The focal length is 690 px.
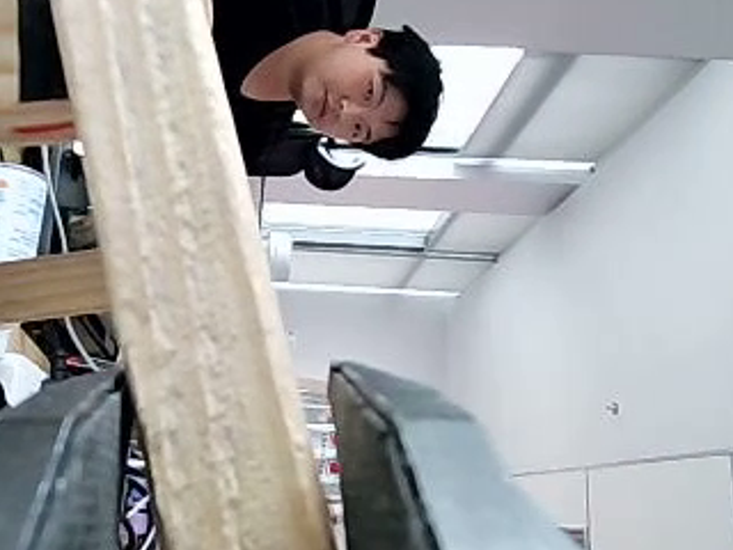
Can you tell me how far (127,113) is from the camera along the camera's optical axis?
9.2cm

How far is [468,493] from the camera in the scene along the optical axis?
0.065 metres

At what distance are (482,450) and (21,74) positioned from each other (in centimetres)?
8.9

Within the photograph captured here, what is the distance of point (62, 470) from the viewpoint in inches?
2.49

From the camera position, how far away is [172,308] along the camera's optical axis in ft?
0.278

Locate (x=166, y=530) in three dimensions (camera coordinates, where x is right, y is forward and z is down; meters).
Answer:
(-0.023, 0.076, 0.030)

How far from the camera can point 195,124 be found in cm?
9.4

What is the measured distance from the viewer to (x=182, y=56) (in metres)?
0.097

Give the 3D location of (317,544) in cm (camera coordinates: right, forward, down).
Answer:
(-0.6, 7.9, 3.1)

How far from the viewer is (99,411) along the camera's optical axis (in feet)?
0.248

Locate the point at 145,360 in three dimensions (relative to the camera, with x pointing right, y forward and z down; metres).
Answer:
(-0.027, 0.082, 0.010)

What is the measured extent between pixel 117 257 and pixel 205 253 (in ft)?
0.037

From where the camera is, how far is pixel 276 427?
0.082 m

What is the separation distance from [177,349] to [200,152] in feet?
0.090

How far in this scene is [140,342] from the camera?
3.25 inches
